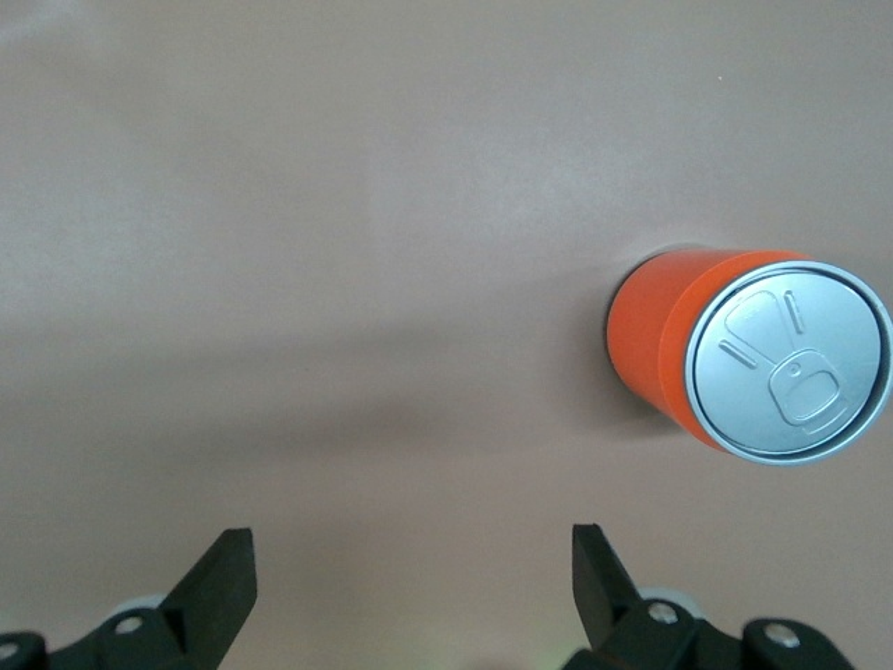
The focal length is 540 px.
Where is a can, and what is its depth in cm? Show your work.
Pixel: (758, 348)
Edge pixels: (747, 458), (751, 250)
Span in pixels = sqrt((751 - 747)^2 + (458 - 250)^2) = 208 px
Actual span ≈ 17.1 cm
Depth = focal length * actual span / span in pixels = 540 * 17.1 / 208 = 44.4 cm
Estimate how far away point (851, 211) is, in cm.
59.7
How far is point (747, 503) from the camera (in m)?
0.658
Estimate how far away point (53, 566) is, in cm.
68.7
